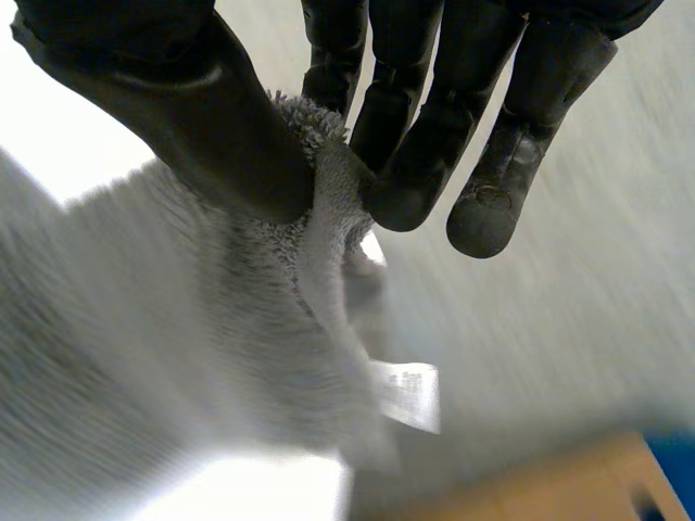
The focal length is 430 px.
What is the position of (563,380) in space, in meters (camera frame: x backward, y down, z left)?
(-0.727, 0.211, -0.375)

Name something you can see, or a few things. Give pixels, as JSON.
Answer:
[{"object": "white label", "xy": [407, 393]}, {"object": "towel", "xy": [163, 326]}]

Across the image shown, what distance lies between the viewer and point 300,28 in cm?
55.4

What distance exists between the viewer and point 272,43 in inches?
22.34

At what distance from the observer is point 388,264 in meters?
0.683

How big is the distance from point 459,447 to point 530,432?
0.137 m

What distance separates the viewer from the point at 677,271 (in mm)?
613

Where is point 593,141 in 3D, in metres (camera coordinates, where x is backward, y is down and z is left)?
(-0.557, -0.152, -0.328)

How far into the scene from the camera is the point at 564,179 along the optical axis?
1.915 ft

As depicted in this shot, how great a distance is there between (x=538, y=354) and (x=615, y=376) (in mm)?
132

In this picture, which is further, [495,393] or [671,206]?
[495,393]

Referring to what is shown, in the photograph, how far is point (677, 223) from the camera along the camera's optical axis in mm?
584

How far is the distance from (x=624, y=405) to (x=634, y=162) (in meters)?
0.428

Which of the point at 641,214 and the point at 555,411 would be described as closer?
the point at 641,214

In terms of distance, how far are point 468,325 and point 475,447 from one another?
0.289m

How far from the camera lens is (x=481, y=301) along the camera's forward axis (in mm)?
685

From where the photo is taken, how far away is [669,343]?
0.664 metres

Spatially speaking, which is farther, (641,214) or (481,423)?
(481,423)
